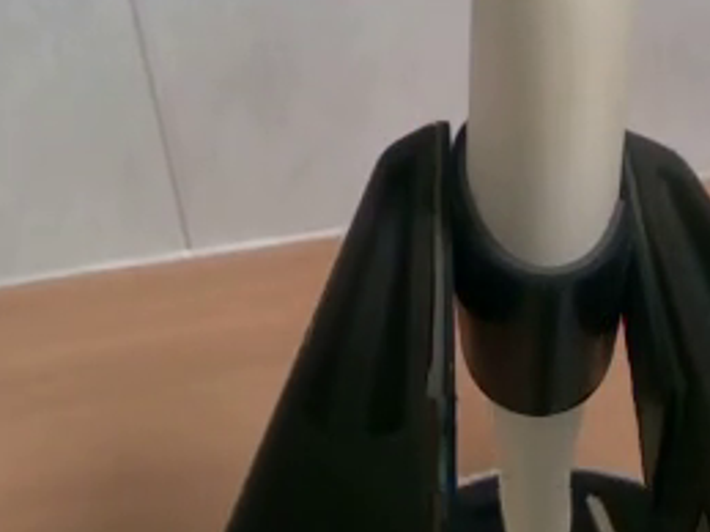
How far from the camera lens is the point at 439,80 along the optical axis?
0.68 metres

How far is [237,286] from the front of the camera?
654mm

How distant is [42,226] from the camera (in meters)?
0.71

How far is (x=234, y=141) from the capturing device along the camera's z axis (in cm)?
69.2

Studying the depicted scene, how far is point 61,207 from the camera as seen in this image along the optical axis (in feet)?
2.32

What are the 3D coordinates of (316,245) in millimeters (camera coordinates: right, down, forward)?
(-29, -16, 693)

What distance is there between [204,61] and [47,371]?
23.5 cm

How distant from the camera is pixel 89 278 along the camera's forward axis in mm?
668

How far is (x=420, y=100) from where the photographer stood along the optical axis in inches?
27.14

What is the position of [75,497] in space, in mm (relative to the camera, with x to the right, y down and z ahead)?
(-152, 126, 517)

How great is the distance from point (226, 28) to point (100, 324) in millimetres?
221

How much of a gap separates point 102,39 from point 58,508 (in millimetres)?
309

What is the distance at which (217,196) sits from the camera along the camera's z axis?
2.367 feet

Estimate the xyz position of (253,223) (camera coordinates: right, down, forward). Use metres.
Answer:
(-0.082, -0.035, 0.738)

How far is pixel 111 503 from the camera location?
0.51 meters
